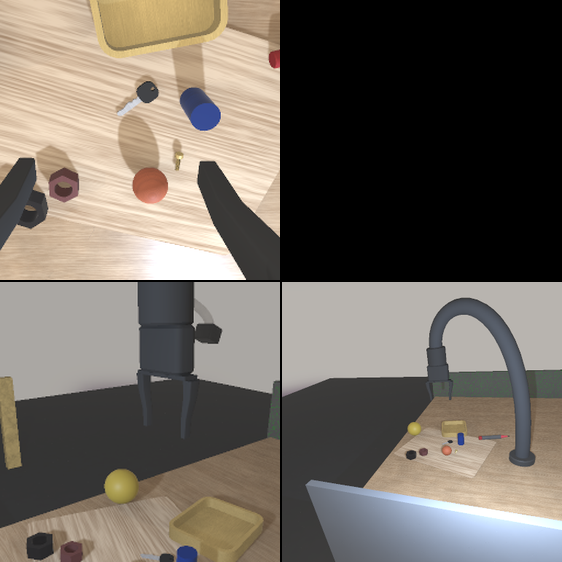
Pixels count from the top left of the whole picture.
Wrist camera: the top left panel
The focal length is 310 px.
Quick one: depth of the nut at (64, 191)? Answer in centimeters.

36.6 cm

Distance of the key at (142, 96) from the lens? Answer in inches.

12.8 in

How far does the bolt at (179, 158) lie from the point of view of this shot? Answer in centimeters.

35.7 cm

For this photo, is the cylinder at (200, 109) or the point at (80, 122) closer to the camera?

The cylinder at (200, 109)

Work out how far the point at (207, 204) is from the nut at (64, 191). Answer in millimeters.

264 mm

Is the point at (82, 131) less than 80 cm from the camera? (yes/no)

Yes

